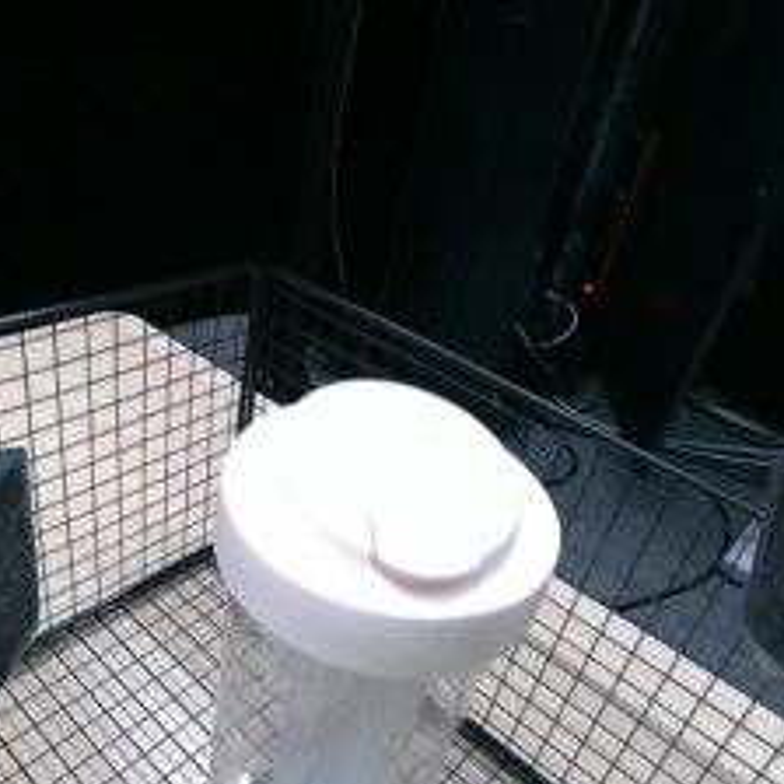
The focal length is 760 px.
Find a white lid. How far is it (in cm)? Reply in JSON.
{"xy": [390, 533], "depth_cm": 16.0}
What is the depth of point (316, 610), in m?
0.16
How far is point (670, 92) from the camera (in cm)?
153.9
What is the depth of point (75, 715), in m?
0.32
